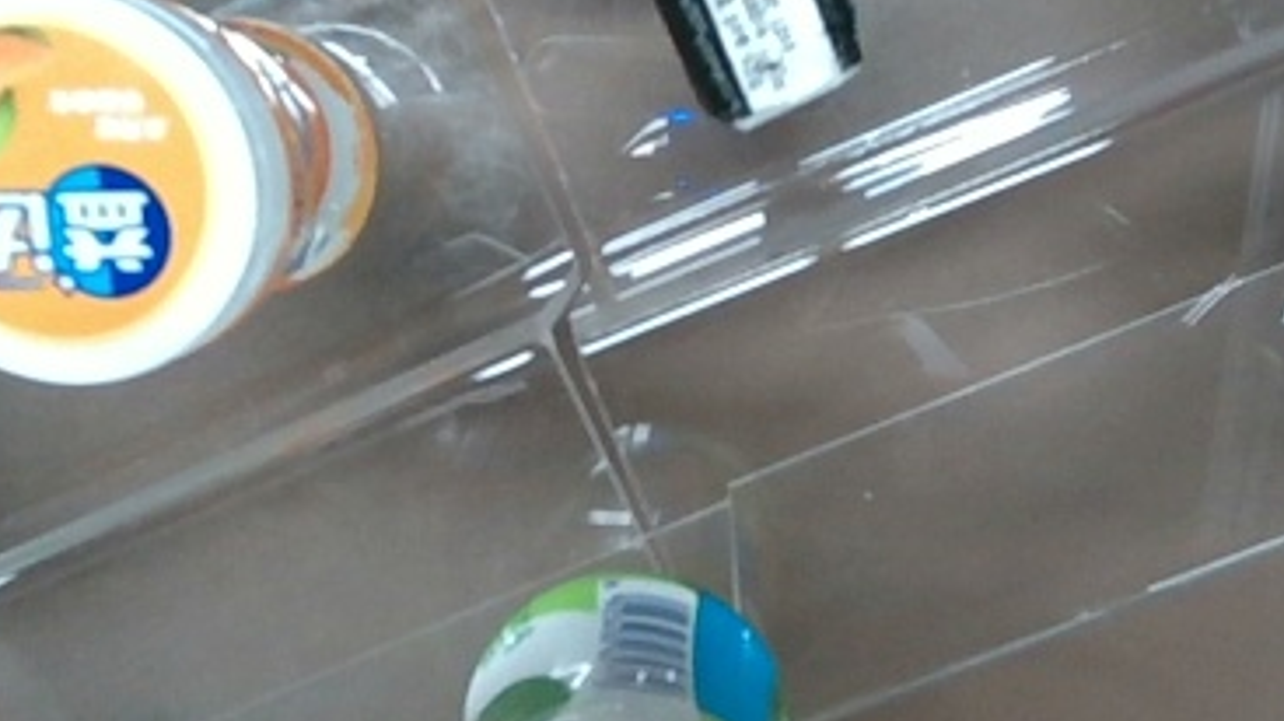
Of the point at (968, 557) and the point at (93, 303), the point at (93, 303) is higher.
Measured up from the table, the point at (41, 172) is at 17.2 centimetres.
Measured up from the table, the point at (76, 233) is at 17.1 centimetres.
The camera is 35.6 centimetres above the table.
